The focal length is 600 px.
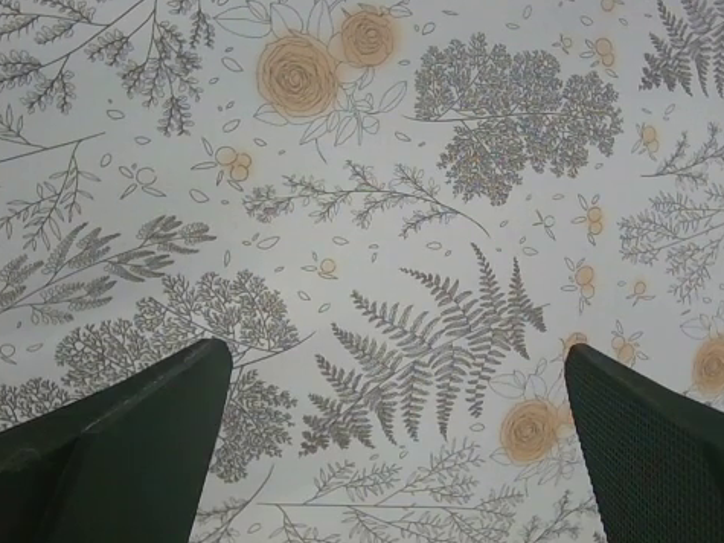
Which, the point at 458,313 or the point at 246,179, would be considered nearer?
the point at 246,179

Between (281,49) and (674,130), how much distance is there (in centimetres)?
24.1

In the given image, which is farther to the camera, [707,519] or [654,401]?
[654,401]

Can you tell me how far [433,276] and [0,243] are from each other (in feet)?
0.665

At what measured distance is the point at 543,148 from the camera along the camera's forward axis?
332mm

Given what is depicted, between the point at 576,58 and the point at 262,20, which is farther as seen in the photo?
the point at 576,58

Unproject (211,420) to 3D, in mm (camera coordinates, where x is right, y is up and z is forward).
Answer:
(-35, -35, 141)

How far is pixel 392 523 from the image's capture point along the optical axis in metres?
0.331

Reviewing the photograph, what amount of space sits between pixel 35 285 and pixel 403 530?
0.226 metres

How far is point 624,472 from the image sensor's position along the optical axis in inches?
4.19

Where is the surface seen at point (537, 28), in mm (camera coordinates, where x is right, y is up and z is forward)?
(96, 133, 323)

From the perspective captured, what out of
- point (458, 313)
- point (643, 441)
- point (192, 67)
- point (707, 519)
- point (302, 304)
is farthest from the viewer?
point (458, 313)

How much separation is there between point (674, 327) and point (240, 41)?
1.012 ft

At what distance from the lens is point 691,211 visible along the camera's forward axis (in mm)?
367

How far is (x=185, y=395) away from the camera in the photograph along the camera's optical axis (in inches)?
4.85

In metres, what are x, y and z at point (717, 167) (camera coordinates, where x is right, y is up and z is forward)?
(0.228, 0.067, 0.369)

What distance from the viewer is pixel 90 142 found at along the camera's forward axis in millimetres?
270

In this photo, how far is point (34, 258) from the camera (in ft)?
0.880

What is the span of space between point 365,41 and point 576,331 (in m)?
0.204

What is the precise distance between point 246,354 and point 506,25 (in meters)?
0.220

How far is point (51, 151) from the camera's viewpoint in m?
0.266

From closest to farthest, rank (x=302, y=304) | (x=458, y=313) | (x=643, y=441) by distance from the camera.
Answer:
(x=643, y=441) → (x=302, y=304) → (x=458, y=313)

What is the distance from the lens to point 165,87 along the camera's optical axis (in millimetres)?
276
